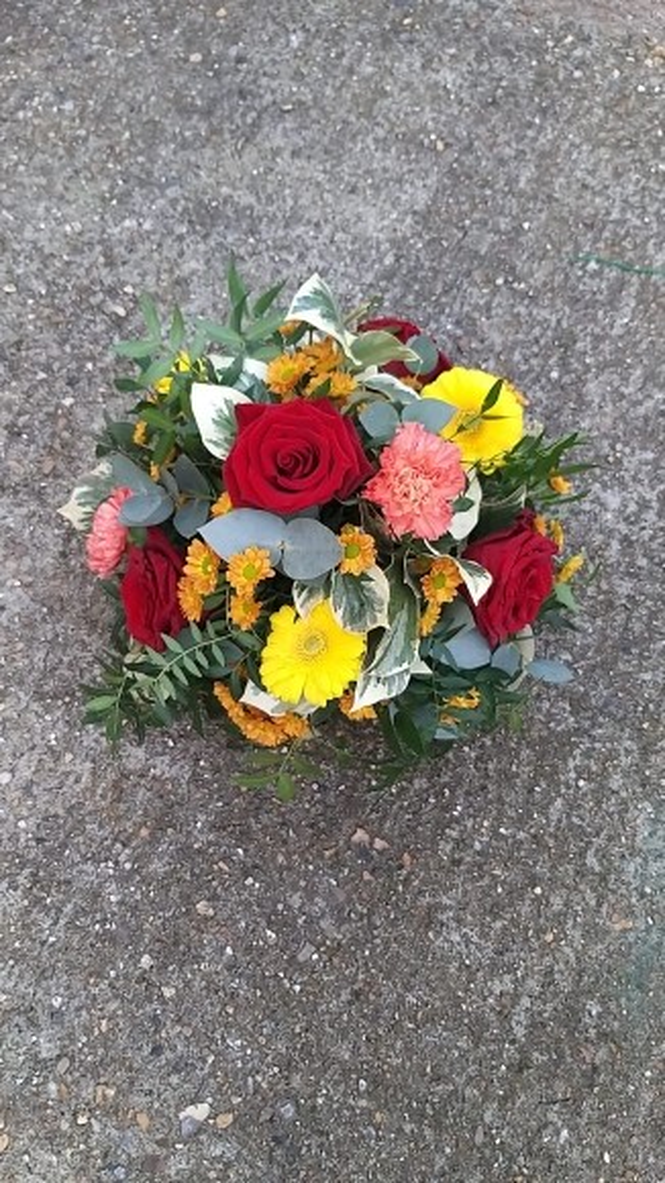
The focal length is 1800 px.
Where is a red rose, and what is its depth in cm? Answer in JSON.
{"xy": [292, 457], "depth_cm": 105.6}
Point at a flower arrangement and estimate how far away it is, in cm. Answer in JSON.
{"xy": [319, 533], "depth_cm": 108.0}
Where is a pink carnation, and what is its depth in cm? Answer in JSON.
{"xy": [417, 482], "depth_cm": 106.5}
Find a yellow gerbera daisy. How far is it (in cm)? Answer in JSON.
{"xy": [311, 655], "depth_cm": 112.6}
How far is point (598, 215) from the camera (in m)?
1.527
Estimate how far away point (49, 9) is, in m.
1.519
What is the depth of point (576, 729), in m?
1.425
